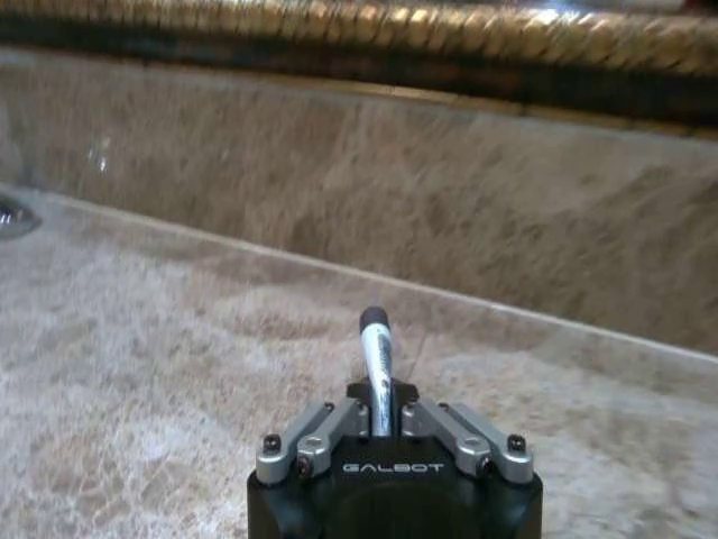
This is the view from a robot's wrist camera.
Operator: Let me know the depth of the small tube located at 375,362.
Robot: 8.2 inches
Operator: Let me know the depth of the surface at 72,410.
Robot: 9.1 inches
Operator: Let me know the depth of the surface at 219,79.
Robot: 13.1 inches
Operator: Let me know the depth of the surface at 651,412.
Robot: 9.8 inches
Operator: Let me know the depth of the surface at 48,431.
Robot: 8.7 inches
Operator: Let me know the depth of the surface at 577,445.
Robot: 9.0 inches
